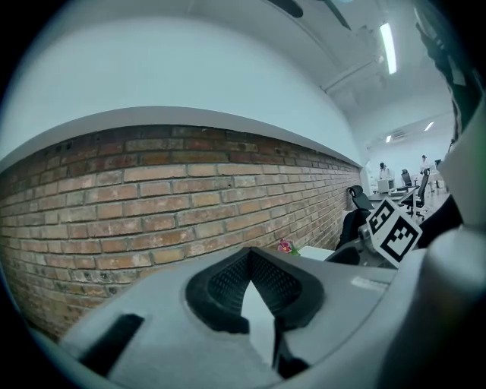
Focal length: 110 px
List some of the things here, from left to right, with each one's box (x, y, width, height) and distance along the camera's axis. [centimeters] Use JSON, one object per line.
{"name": "pink flower", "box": [278, 239, 14, 14], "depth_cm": 48.2}
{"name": "white desk", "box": [298, 246, 37, 15], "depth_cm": 53.1}

